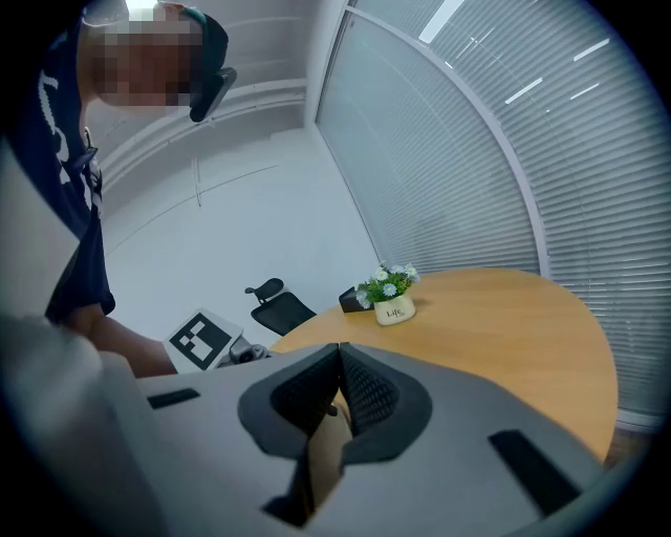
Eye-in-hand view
Which of the spot at pixel (398,341) or the spot at pixel (285,280) is the shorter distance from the camera?
=> spot at pixel (398,341)
Less than 11 inches between the lens and the spot at pixel (421,295)?
=> No.
Please compute the straight-line distance between the spot at pixel (285,280) and the spot at pixel (321,193). Use inches. Roughly is fine. Digits only.
=> 37
How far into the scene is the spot at pixel (392,252), counting from the camera in inches? Roughly is fine. Digits only.
=> 46
What's the distance from my viewpoint to the spot at pixel (276,304) in inches? Roughly is fine. Digits only.
=> 47
